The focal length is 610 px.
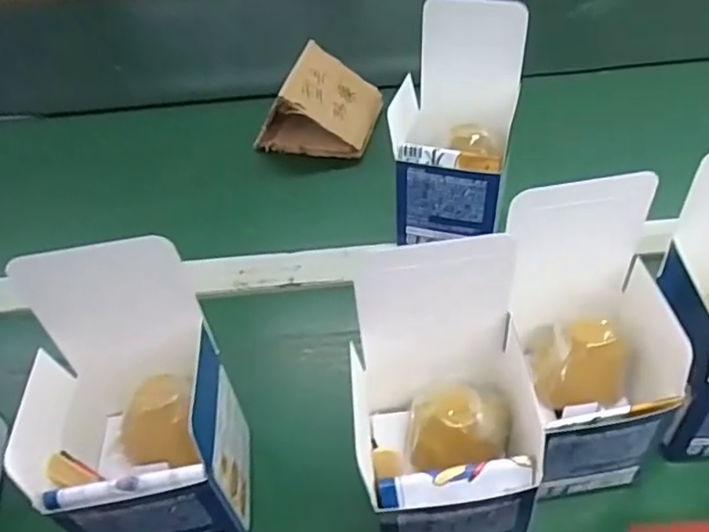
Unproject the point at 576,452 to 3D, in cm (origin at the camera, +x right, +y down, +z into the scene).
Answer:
(12.2, 10.2, 33.0)

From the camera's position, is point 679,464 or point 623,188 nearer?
point 623,188

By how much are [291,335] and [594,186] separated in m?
0.30

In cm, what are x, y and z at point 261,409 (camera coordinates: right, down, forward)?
(-7.6, 11.8, 50.8)

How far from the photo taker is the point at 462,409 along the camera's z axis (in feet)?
1.05

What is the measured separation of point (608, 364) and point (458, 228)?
18.2 centimetres

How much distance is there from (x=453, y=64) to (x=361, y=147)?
0.523ft

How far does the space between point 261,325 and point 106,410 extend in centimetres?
15.2

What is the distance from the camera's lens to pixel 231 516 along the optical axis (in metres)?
0.35

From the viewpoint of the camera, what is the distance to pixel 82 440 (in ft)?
1.22

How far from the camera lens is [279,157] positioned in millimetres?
666

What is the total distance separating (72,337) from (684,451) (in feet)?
1.24

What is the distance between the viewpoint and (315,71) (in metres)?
0.62

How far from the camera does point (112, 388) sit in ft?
1.29

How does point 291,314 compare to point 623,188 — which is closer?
point 623,188

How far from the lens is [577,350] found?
13.54 inches

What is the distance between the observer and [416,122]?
0.52m

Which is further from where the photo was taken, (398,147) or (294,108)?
(294,108)

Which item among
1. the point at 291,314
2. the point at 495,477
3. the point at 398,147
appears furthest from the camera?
the point at 291,314

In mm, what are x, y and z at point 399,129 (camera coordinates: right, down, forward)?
(35, -107, 477)

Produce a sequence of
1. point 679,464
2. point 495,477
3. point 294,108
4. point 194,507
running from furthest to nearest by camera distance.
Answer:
point 294,108, point 679,464, point 194,507, point 495,477

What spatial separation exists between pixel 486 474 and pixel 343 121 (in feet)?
1.36

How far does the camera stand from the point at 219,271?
52.7cm
